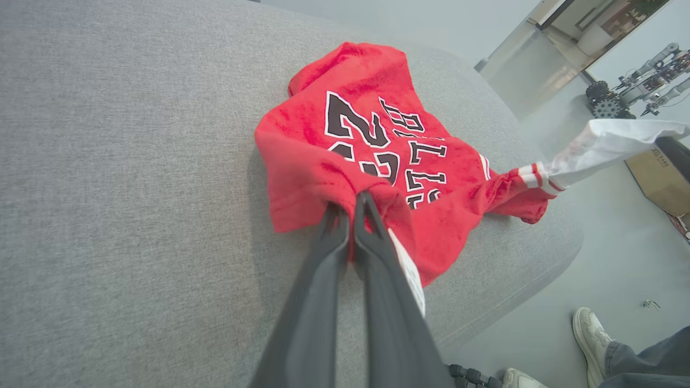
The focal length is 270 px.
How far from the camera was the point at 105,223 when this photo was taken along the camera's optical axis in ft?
0.528

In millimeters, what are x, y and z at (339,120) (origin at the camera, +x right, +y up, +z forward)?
(-5, 70, 255)

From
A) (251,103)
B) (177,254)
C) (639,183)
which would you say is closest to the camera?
(177,254)

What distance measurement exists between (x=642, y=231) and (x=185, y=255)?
226.2cm

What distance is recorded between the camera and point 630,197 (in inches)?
66.14

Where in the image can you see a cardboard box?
[660, 179]

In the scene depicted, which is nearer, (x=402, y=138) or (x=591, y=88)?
(x=402, y=138)

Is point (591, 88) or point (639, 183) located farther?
point (591, 88)

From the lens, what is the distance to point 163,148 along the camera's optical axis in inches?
7.70

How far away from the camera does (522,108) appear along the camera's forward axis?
1639mm

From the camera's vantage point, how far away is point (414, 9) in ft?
2.481

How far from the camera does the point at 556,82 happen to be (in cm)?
236.4

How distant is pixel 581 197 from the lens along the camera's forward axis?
134.9 cm

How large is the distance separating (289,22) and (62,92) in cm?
26.0

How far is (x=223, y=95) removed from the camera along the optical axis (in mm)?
241

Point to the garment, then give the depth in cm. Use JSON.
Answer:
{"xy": [369, 143], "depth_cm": 26.4}

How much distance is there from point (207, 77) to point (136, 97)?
63 mm

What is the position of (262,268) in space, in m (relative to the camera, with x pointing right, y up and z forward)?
(-0.059, -0.053, 0.194)

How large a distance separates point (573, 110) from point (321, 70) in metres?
2.713
